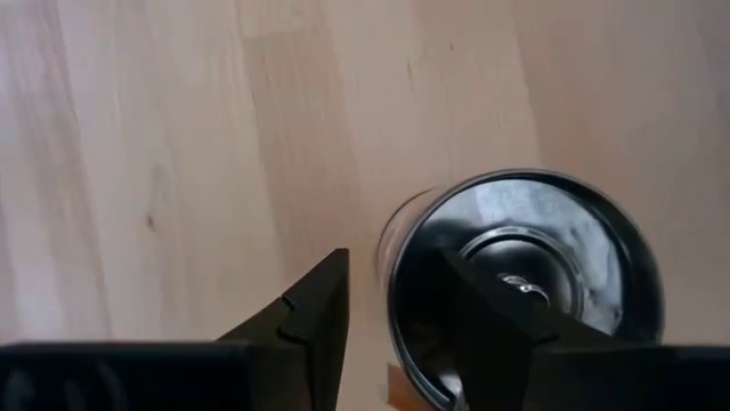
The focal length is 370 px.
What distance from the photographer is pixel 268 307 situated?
70mm

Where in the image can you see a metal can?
(519, 284)

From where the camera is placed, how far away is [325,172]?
176 millimetres

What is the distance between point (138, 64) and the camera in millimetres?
176

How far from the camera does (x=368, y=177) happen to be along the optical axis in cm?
17.6

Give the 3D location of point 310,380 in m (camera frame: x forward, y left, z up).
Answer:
(0.062, 0.009, -0.029)

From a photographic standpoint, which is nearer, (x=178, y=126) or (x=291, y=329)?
(x=291, y=329)

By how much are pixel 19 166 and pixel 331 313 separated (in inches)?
7.67

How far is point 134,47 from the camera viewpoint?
0.176 meters

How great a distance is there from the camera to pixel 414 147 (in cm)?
17.5

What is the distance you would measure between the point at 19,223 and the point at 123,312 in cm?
6.7

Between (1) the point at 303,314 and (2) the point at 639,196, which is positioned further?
(2) the point at 639,196

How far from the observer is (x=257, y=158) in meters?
0.176

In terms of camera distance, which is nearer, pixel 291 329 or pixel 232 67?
pixel 291 329

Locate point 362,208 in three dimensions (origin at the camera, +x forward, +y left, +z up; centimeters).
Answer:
(17.6, 0.1, -0.2)

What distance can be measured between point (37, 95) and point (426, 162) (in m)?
0.190

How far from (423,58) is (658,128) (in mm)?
116

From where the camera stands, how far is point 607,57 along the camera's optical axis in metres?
0.174
